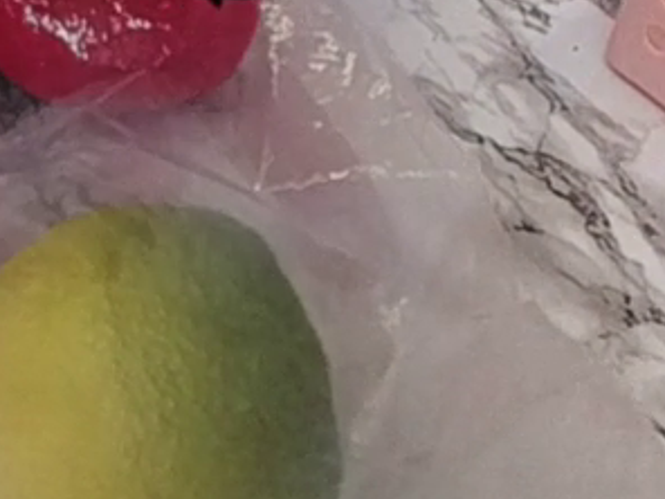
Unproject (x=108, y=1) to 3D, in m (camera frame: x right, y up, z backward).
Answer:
(-0.047, 0.054, -0.156)

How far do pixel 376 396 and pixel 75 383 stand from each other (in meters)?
0.074

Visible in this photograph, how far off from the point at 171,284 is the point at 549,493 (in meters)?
0.094

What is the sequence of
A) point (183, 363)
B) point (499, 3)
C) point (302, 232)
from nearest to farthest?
1. point (183, 363)
2. point (302, 232)
3. point (499, 3)

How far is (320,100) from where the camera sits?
214 mm

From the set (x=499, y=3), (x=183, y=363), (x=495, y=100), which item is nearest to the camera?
(x=183, y=363)

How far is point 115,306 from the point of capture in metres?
0.121

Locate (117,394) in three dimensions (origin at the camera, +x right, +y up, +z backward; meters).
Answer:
(-0.032, -0.022, -0.113)

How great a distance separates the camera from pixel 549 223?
0.649 ft

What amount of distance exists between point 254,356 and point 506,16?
164 millimetres

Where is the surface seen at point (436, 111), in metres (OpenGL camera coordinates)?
(0.030, 0.039, -0.216)

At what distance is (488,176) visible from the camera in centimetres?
20.5

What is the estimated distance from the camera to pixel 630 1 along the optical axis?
0.682 ft

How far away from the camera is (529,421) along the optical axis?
168 millimetres

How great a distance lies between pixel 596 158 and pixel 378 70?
2.65 inches

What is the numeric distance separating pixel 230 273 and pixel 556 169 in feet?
0.370

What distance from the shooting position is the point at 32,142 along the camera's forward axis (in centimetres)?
18.7

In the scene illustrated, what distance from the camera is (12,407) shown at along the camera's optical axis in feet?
0.376

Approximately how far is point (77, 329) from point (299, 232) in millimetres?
80

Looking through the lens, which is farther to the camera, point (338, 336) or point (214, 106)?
point (214, 106)

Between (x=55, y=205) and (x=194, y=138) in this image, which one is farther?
(x=194, y=138)

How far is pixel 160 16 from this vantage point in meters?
0.160

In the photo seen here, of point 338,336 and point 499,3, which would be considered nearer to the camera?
point 338,336
